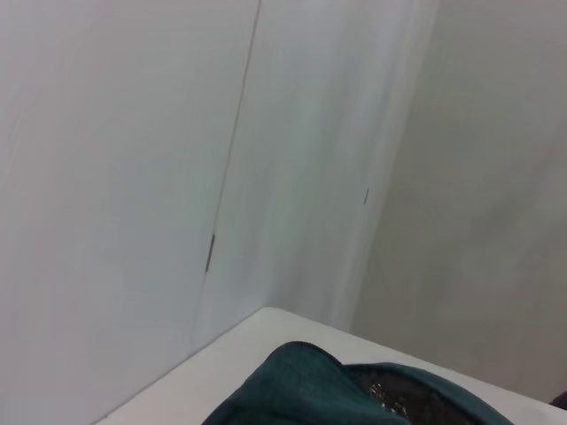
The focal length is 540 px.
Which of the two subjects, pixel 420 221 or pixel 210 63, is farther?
pixel 420 221

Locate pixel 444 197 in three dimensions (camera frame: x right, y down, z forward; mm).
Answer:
(481, -50, 1566)

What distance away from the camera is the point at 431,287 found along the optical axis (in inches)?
63.73

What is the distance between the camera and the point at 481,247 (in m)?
1.551

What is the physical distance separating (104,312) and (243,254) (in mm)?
255

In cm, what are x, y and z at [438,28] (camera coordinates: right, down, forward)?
(44.5, -51.6, 150.4)

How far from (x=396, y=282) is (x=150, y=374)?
122.9 centimetres

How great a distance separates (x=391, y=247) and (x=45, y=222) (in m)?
1.400

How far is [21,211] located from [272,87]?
338mm

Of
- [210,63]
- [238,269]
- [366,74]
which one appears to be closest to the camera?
[210,63]

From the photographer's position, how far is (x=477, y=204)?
153.7 cm

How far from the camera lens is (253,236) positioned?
0.675 meters

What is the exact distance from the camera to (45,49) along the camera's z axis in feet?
0.973

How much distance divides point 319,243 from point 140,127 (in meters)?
0.639

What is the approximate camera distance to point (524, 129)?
1.465m

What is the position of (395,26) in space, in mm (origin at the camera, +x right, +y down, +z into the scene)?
(225, -363, 1041)

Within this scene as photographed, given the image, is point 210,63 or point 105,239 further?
point 210,63

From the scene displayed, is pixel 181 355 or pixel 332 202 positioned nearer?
pixel 181 355

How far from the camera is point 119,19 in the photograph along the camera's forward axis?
343mm

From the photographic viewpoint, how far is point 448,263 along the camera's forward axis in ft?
5.220

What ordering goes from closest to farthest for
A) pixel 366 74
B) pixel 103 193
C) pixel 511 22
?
pixel 103 193, pixel 366 74, pixel 511 22

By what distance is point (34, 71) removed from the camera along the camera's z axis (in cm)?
29.5

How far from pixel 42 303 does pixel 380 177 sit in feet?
3.755
